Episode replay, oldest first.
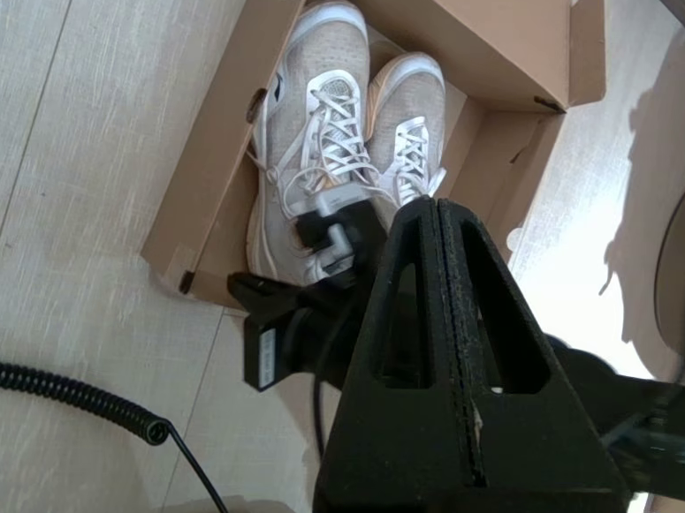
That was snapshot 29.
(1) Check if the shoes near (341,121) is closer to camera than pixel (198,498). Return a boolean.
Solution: True
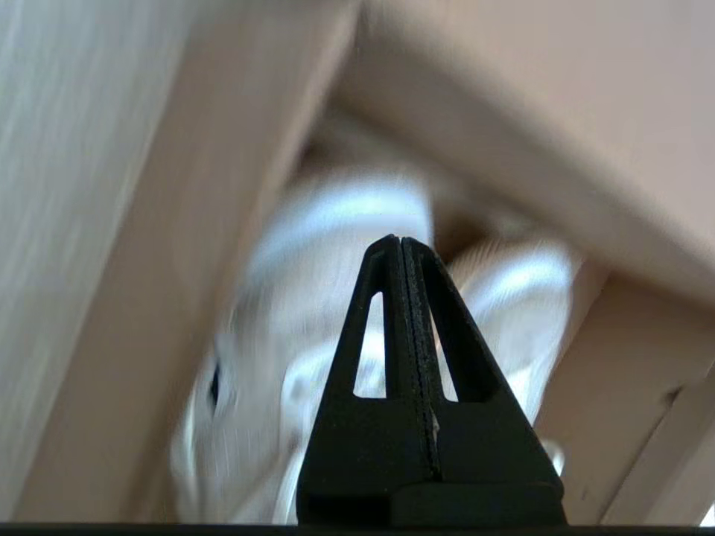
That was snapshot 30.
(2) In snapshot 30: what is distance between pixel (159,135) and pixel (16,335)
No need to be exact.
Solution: That's roughly 4 inches.
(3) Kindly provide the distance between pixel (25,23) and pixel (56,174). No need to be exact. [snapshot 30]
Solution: My estimate is 2 inches.
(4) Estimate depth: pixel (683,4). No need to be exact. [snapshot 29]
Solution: Approximately 32 inches.
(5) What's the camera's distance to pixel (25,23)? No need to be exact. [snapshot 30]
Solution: Close to 6 inches.
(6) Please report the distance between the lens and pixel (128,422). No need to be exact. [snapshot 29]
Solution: Roughly 18 inches from the viewpoint.
